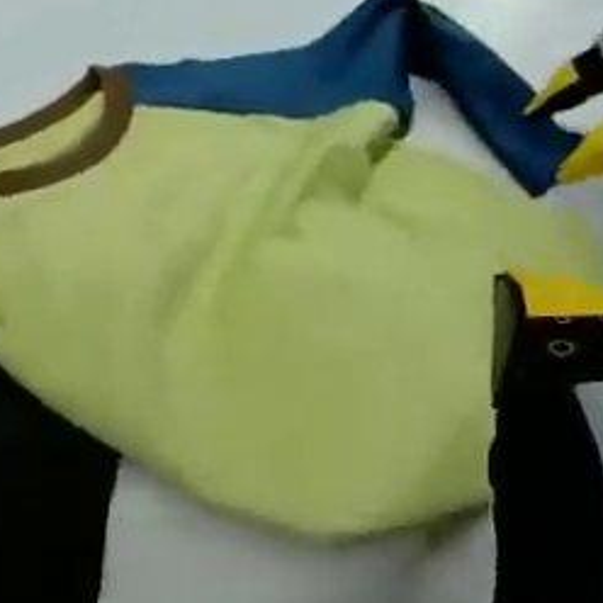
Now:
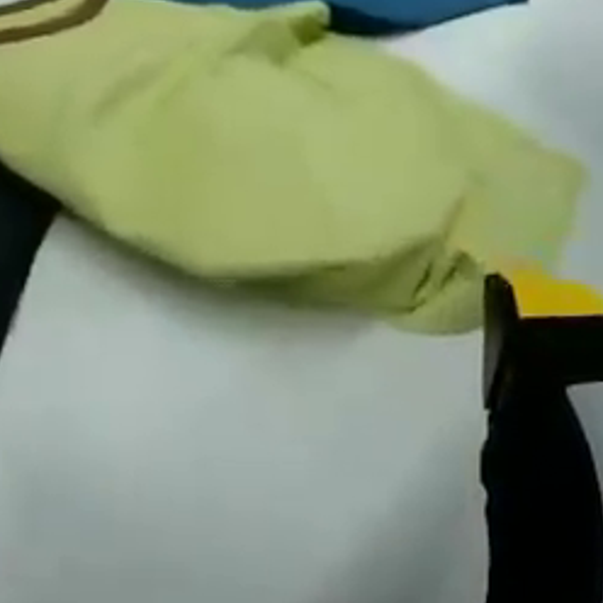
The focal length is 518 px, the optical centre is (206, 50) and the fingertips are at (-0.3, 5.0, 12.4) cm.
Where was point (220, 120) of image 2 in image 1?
[305, 302]
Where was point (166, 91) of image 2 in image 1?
[231, 260]
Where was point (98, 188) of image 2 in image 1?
[174, 437]
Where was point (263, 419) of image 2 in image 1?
out of view
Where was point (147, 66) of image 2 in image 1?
[199, 233]
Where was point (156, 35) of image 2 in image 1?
[200, 167]
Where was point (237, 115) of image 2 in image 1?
[323, 291]
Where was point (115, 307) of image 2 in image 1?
[214, 583]
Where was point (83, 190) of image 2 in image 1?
[156, 441]
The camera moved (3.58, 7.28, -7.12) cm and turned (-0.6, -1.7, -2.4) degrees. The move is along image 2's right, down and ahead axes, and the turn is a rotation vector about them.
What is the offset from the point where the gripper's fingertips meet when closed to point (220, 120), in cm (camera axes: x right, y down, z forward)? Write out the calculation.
Same point in image 1: (305, 302)
Lens distortion: too large to triangulate
Depth by eye ≈ 27.6 cm
Right of the camera = (x - centre x) · depth / focal length = (220 - 206) · 27.6 / 518 = 0.7 cm
Down from the camera = (y - centre y) · depth / focal length = (120 - 50) · 27.6 / 518 = 3.7 cm
From the fingertips = (right, down, depth) - fingertips = (0.7, 3.7, 27.6) - (-0.3, 5.0, 12.4) = (1.0, -1.3, 15.2) cm
Would closing now pinch that exact spot? no
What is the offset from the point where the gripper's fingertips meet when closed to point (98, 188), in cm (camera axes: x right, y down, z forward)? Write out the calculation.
Same point in image 1: (174, 437)
Lens distortion: too large to triangulate
Depth by eye ≈ 20.5 cm
Right of the camera ≈ -4.5 cm
Down from the camera ≈ 5.7 cm
From the fingertips = (right, down, depth) - fingertips = (-4.5, 5.7, 20.5) - (-0.3, 5.0, 12.4) = (-4.2, 0.7, 8.1) cm
Would closing now pinch that exact spot? no
